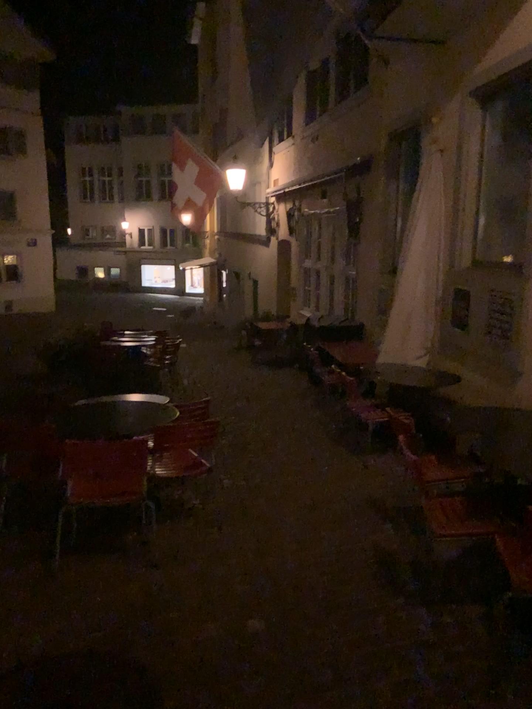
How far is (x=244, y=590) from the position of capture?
3059 millimetres

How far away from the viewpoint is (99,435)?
347 centimetres

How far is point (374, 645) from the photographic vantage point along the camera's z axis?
2.56 metres

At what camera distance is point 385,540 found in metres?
3.59

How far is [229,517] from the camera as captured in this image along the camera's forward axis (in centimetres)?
401

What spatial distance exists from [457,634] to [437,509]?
0.57m

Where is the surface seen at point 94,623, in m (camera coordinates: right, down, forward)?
(-0.79, 1.28, 2.73)

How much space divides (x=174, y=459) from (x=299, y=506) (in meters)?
1.06

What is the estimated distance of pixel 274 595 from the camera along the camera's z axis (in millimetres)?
3004

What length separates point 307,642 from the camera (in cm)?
261

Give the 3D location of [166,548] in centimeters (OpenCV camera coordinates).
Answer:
(-59, 121, 353)

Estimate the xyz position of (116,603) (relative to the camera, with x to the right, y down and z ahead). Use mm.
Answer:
(-731, 1266, 2902)

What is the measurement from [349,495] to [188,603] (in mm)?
1758

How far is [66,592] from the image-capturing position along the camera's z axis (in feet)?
9.80

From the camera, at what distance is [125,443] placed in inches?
128
